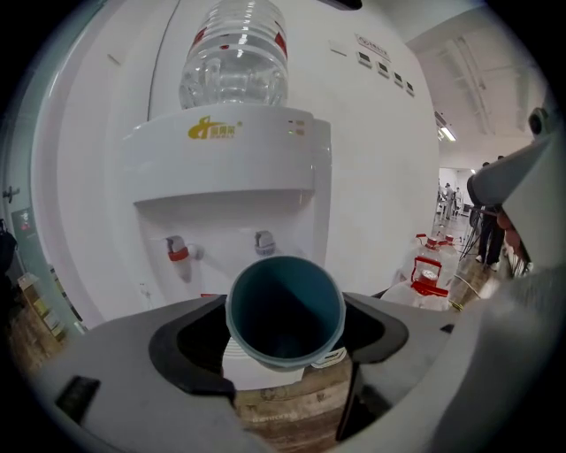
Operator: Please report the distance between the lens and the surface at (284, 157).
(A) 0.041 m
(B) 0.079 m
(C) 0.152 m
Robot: (C)
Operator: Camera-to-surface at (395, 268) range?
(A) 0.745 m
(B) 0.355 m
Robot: (A)
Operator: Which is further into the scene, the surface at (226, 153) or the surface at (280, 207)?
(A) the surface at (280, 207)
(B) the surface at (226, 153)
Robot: (A)
